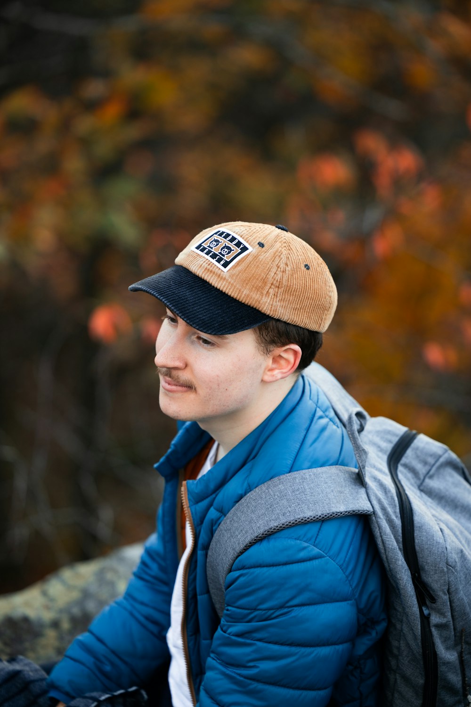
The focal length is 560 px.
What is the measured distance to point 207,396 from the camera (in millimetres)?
1557

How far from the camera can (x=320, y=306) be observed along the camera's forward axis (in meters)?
1.60

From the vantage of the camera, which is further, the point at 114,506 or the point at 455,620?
the point at 114,506

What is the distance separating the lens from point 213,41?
6062mm

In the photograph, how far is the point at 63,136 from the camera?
4.61m

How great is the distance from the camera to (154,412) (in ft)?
24.5

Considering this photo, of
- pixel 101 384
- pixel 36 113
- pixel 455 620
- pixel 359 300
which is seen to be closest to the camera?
pixel 455 620

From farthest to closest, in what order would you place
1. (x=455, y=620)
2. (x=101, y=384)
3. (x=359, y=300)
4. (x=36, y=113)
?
1. (x=101, y=384)
2. (x=359, y=300)
3. (x=36, y=113)
4. (x=455, y=620)

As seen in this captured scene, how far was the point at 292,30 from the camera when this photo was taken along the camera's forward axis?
19.1 ft

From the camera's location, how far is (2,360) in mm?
6609

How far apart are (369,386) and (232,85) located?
4.61 m

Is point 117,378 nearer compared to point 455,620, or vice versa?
point 455,620

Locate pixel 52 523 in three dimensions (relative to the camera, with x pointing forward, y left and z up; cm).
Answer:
(556, 182, -169)

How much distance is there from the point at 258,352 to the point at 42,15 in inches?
183

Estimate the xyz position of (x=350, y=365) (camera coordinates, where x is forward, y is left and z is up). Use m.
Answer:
(5.01, -1.03, -0.11)

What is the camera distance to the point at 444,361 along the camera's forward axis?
180 inches

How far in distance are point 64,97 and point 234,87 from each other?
114 inches

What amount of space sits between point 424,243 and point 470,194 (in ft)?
2.19

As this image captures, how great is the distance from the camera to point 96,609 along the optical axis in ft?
8.54

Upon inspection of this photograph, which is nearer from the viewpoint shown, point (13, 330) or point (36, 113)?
point (36, 113)

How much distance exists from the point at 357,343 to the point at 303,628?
3.89 meters

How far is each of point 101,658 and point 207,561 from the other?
676mm

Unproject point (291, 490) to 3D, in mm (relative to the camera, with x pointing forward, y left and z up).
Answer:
(1478, -147, -361)
